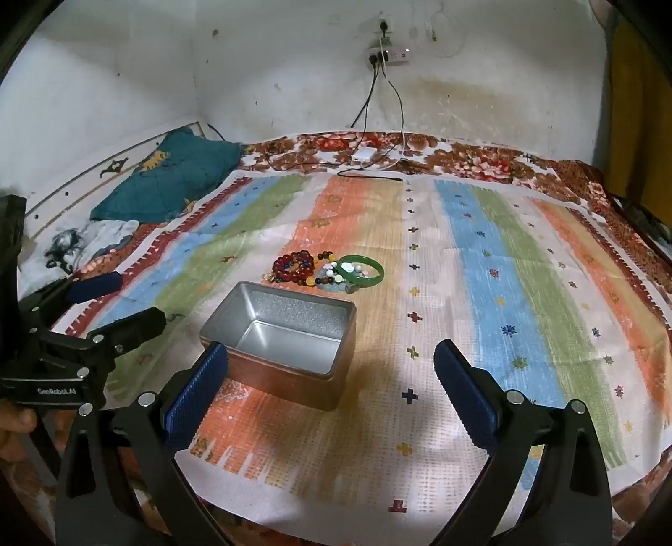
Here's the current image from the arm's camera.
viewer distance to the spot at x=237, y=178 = 858 mm.
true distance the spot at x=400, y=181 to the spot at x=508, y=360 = 603 mm.
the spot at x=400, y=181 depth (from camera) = 715 mm.
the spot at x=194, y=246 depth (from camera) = 498 mm.
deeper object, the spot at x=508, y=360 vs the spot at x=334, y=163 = The spot at x=334, y=163.
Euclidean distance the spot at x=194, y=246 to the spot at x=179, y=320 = 233 mm.
